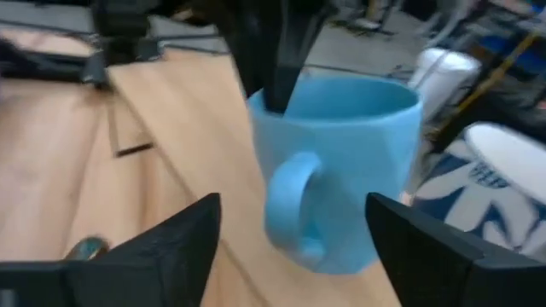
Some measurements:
Prompt: so is the mug seen at (x=336, y=147) left of the tool tip or what
Answer yes or no.
Response: No.

Prompt: How far vertically does the mug seen at (x=336, y=147) sit from the gripper's forward line, in the gripper's own frame?
Response: Up 0.7 in.

Prompt: How far from the camera would you say the mug seen at (x=336, y=147) is?
Response: 4.5 in.

